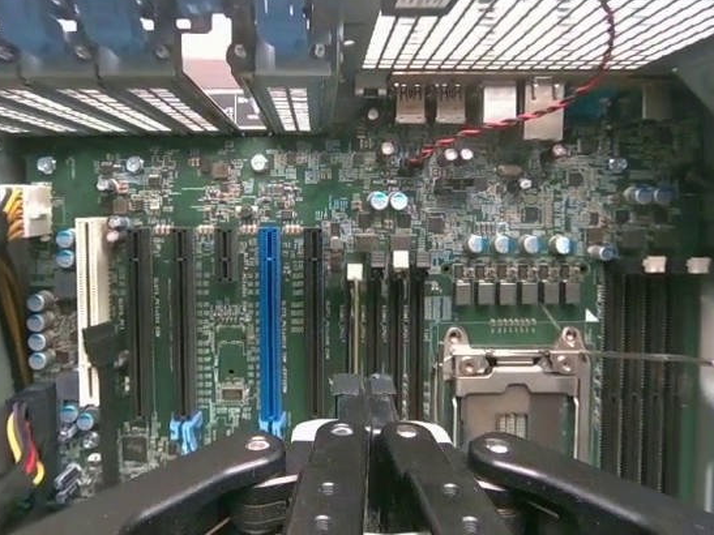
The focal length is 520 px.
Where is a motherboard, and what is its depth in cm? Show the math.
Position in the image: (256, 268)
Opposite edges: (30, 316), (678, 287)
Span in pixels = sqrt((678 - 30)^2 + (316 - 287)^2) = 649 px
Physical span ≈ 31.3 cm
Depth = focal length * physical span / span in pixels = 520 * 31.3 / 649 = 25.1 cm
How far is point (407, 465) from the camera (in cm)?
9.2
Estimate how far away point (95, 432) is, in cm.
25.1
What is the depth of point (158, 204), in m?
0.248
